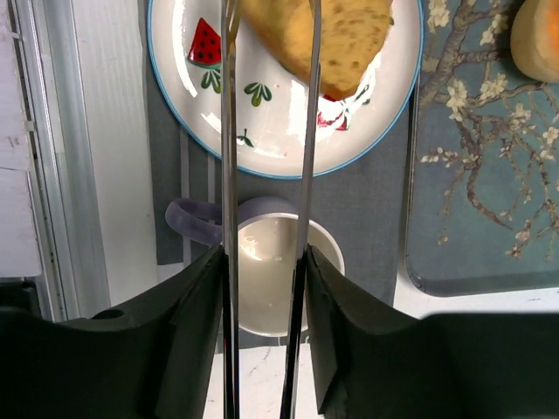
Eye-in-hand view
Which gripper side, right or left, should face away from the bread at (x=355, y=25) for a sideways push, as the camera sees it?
left
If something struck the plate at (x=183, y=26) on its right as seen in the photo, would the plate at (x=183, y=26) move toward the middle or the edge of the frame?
the edge
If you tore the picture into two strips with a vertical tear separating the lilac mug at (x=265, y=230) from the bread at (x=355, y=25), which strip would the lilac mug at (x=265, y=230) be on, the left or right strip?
left
